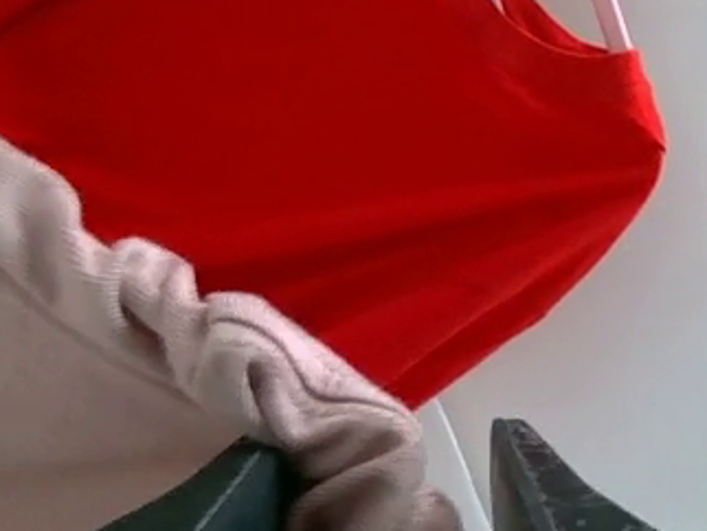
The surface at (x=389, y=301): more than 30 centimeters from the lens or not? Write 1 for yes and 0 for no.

1

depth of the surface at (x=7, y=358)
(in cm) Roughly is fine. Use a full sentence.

In camera coordinates, the surface at (x=7, y=358) has a depth of 17 centimeters.

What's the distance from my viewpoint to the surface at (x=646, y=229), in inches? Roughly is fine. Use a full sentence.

Along the camera's viewing axis, the surface at (x=646, y=229) is 25 inches out.

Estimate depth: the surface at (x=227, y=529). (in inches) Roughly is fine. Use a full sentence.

From the lens, the surface at (x=227, y=529) is about 4 inches away.

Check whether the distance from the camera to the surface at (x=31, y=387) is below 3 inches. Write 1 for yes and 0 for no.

0

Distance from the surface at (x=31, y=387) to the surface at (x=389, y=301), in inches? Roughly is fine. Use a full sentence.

The segment joining the surface at (x=389, y=301) and the surface at (x=31, y=387) has a length of 13 inches.

